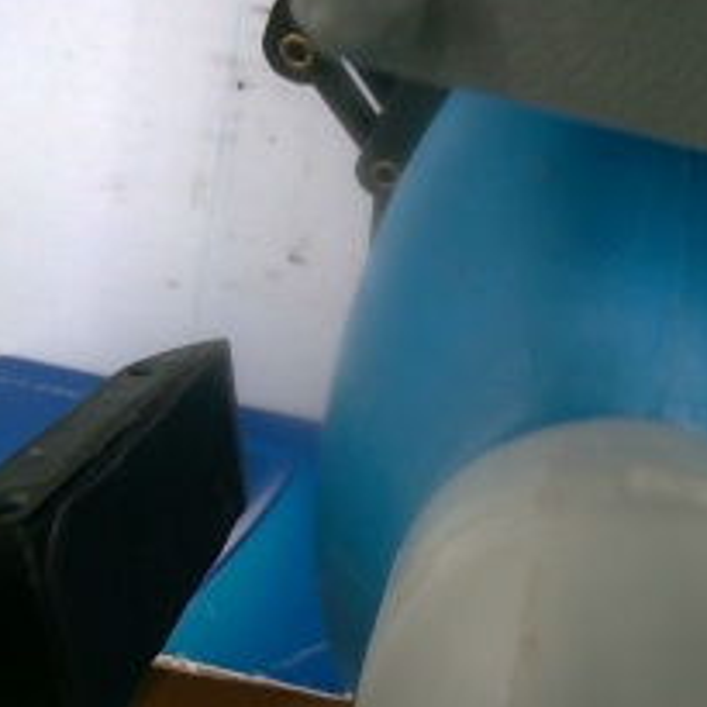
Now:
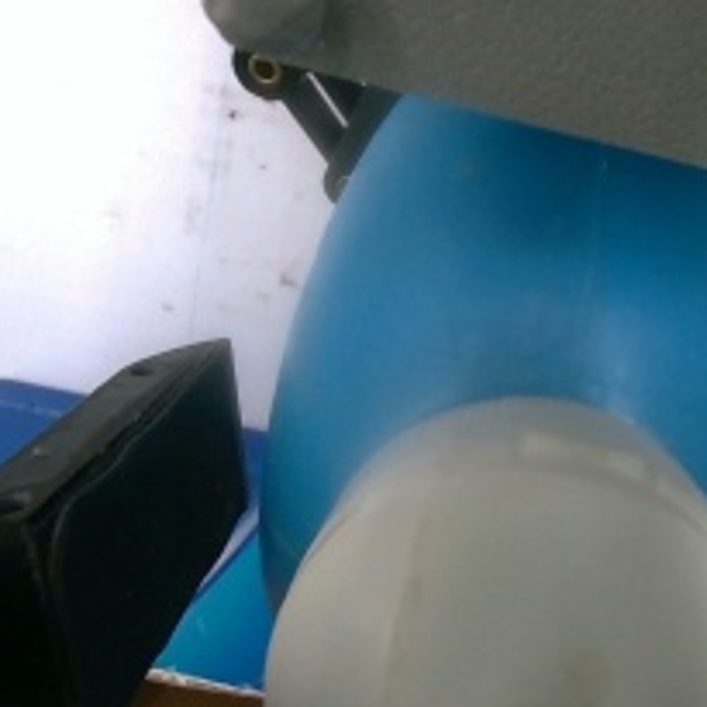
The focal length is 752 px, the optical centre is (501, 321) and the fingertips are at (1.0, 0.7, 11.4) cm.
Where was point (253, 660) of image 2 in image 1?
[266, 648]
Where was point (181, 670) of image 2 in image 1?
[189, 657]
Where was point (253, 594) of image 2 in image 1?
[263, 579]
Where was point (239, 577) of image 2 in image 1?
[249, 561]
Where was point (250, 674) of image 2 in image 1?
[262, 661]
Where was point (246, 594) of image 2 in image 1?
[258, 581]
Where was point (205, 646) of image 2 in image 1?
[214, 633]
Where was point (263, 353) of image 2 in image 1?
[274, 331]
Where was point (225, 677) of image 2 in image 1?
[235, 664]
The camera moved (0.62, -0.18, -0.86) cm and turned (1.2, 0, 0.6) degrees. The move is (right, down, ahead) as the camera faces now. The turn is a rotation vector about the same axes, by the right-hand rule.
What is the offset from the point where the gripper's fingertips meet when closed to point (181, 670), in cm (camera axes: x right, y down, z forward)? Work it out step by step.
In image 1: (189, 657)
Lens distortion: small
With the camera's turn undone = (189, 657) rotated by (-1.2, 0, -0.6) degrees = (190, 679)
Disparity in x = 190 − 181 = 9 px, too small to triangulate
Estimated depth ≈ 21.6 cm
Right of the camera = (x − centre x) × depth ÷ focal length = (181 − 501) × 21.6 ÷ 752 = -9.2 cm
Down from the camera = (y − centre y) × depth ÷ focal length = (670 − 321) × 21.6 ÷ 752 = 10.0 cm
Offset = (right, down, depth) − fingertips = (-9.2, 10.0, 21.6) − (1.0, 0.7, 11.4) = (-10.2, 9.3, 10.2) cm
If I closed now, would that point be between the fingertips? no
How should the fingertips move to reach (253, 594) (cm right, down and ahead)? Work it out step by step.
In image 1: (263, 579)
Lens distortion: small
With the camera's turn undone = (263, 579) rotated by (-1.2, 0, -0.6) degrees = (264, 599)
Disparity in x = 264 − 253 = 11 px
Pixels from centre = 264 − 501 = -237 px
Depth = (focal length × move right − pixels from centre × move ahead) ÷ disparity = (752 × 0.62 − (-237) × (-0.86)) ÷ 11 = (466.24 − 203.82) ÷ 11 = 262.42 ÷ 11 = 23.9 cm
Right of the camera = (x − centre x) × depth ÷ focal length = (253 − 501) × 23.9 ÷ 752 = -7.9 cm
Down from the camera = (y − centre y) × depth ÷ focal length = (594 − 321) × 23.9 ÷ 752 = 8.7 cm
Offset = (right, down, depth) − fingertips = (-7.9, 8.7, 23.9) − (1.0, 0.7, 11.4) = (-8.9, 8.0, 12.5) cm
If I closed now, would that point be between the fingertips? no
